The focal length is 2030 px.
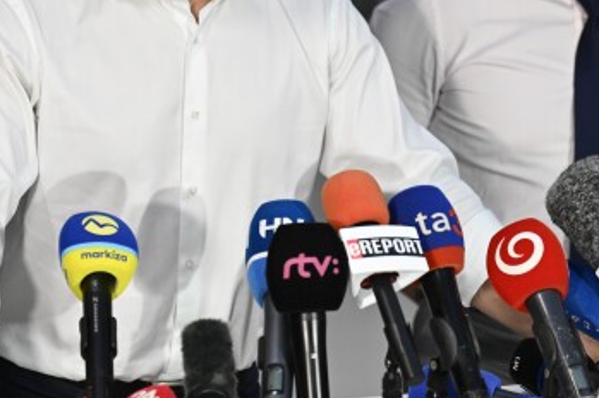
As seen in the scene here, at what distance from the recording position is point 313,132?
2901 mm

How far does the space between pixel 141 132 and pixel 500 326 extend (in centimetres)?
73

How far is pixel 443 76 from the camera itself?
11.3ft

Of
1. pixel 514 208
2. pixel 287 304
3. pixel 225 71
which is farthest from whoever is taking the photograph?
pixel 514 208

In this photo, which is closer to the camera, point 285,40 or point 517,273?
point 517,273

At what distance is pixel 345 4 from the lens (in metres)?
2.93

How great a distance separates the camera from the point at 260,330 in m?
2.90

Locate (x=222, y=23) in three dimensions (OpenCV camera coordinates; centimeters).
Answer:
(-11, -25, 283)

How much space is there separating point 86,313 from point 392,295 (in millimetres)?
354

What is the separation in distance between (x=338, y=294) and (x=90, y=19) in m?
0.78

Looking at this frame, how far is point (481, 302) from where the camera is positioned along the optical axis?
2696 mm

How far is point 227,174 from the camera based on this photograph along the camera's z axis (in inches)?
111

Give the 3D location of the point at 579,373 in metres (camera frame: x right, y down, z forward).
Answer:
(0.32, 0.20, 2.30)

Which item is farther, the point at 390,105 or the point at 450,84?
the point at 450,84

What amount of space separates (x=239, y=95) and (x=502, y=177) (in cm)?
70

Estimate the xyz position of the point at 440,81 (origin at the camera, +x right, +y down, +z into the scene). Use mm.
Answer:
(239, -200, 3437)

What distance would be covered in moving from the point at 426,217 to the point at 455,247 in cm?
5

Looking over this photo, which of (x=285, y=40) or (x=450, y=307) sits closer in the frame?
(x=450, y=307)

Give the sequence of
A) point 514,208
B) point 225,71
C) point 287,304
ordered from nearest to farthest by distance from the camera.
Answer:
point 287,304, point 225,71, point 514,208

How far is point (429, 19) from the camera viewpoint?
11.3ft

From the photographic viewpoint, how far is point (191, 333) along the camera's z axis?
2.20 m

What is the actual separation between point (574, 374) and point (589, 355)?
12.3 inches

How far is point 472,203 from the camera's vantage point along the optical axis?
9.09 feet
